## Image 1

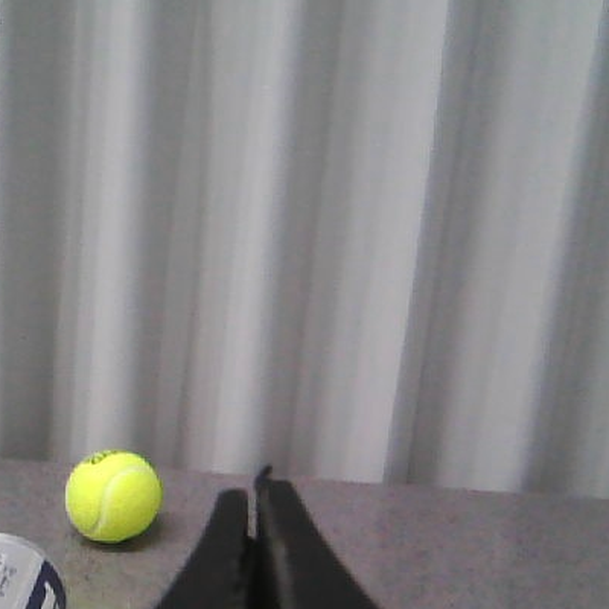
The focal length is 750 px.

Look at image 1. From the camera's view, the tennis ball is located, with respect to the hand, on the left.
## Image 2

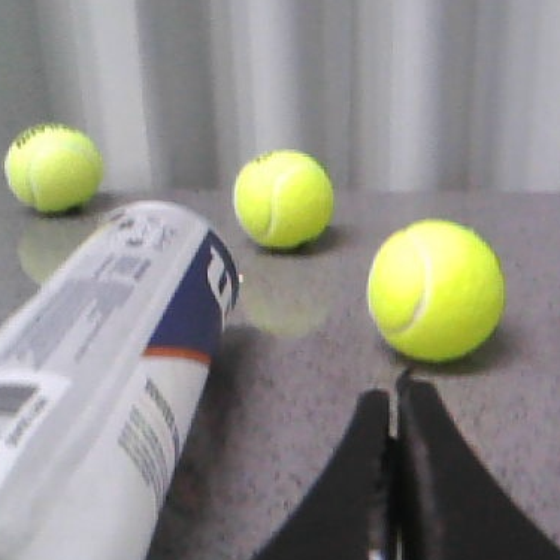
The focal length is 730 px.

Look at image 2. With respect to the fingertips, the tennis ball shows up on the right side of the frame.
